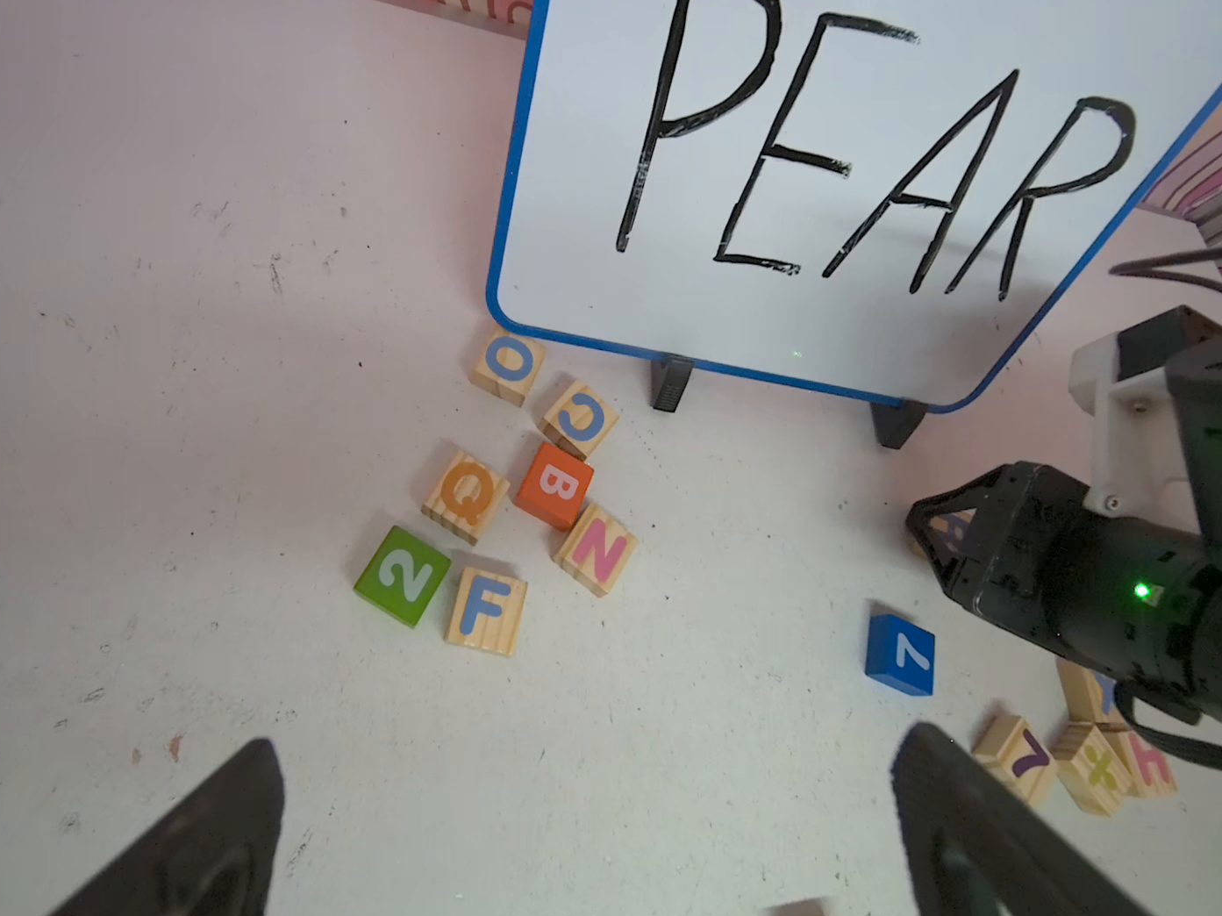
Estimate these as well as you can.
Estimate the camera's range to the block at pixel (401, 578).
24.9 cm
Would the plain blue cube go between two walls 2 cm apart?
no
Determine the physical width of the block at pixel (401, 578).
2.9 cm
Who is nearer to the camera, the whiteboard or the plain blue cube?
the whiteboard
